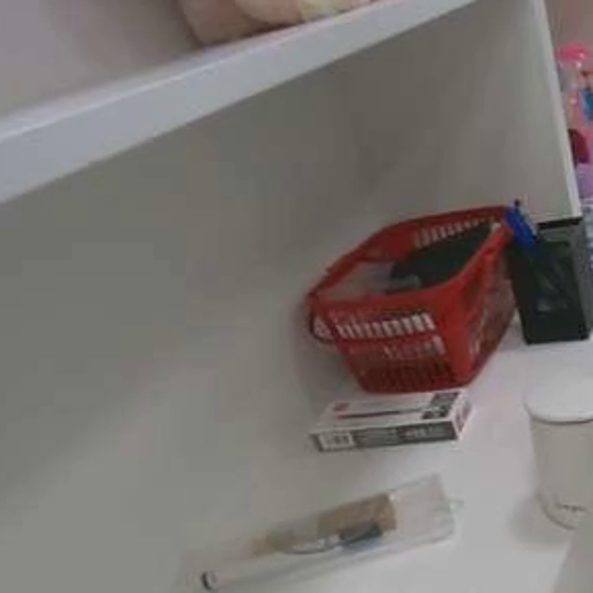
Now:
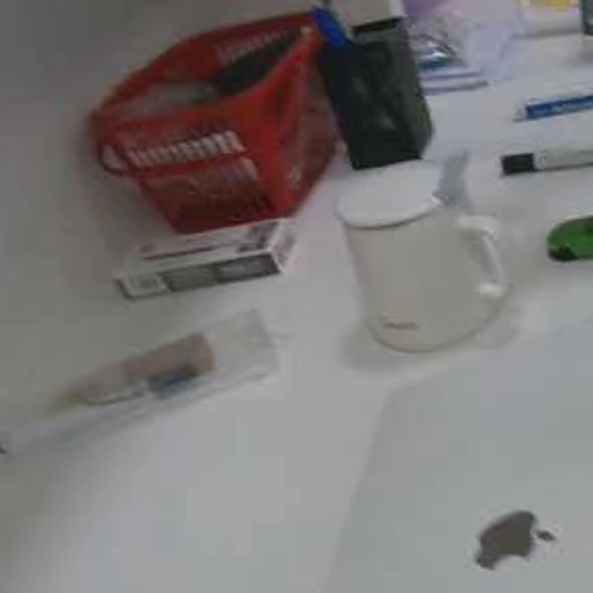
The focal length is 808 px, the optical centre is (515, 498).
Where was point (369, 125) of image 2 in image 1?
[545, 308]
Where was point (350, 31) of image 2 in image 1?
[535, 228]
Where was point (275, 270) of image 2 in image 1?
[453, 437]
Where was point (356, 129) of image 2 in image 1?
[533, 310]
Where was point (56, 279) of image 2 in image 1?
[264, 432]
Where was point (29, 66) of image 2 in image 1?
[269, 257]
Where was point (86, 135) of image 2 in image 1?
[302, 309]
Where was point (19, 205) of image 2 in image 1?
[246, 371]
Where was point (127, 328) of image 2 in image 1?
[319, 479]
